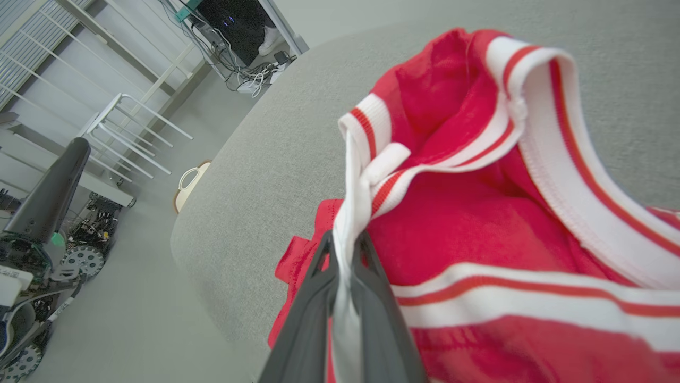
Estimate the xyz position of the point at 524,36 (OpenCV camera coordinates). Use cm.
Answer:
(17.8, -16.9, 24.3)

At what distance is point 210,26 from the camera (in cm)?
157.2

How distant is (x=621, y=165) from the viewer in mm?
140

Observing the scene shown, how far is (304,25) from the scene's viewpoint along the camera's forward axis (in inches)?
36.05

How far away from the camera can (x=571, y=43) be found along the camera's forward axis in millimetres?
207

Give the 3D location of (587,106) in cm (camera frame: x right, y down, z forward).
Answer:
(16.7, -7.2, 16.9)

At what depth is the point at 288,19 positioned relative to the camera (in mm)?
934

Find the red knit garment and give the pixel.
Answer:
(478,229)

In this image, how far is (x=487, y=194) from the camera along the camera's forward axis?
15.4 centimetres

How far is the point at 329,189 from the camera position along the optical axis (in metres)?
0.259

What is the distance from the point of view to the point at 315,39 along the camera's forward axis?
3.089 ft
